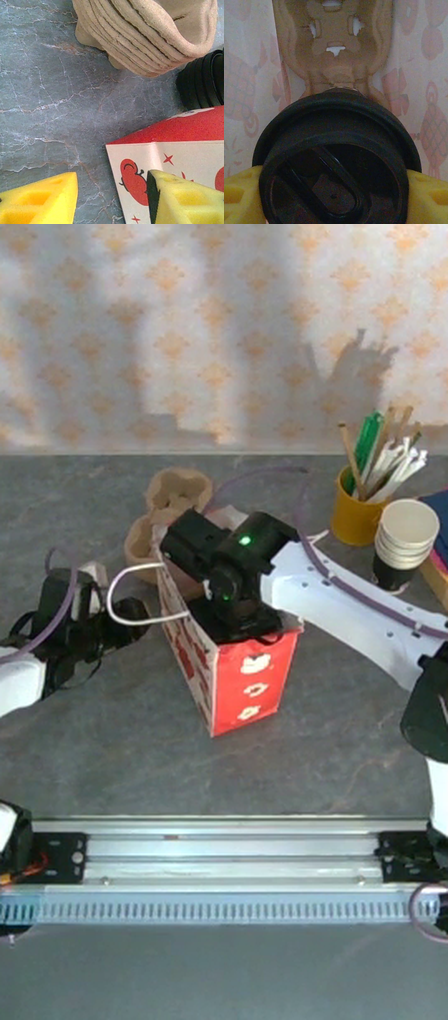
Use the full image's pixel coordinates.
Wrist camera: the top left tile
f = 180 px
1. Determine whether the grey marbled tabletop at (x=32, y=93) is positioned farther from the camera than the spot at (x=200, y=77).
no
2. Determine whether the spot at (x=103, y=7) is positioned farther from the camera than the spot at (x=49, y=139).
no
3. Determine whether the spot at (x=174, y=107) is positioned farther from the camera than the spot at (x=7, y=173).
yes
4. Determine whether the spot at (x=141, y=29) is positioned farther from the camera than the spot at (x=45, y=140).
no
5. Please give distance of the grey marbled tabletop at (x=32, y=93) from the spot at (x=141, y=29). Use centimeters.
about 9.3 cm
